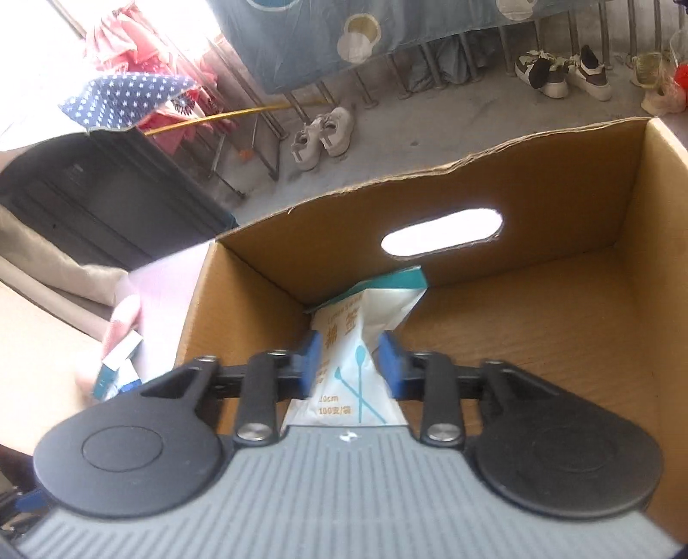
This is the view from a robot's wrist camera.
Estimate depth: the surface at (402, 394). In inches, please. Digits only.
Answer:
3.6
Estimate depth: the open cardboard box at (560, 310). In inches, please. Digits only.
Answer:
6.6
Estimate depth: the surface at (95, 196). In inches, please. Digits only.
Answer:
21.4
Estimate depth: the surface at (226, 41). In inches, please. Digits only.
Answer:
38.7
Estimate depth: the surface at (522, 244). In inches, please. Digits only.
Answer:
6.9
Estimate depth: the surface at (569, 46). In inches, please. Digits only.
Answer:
29.7
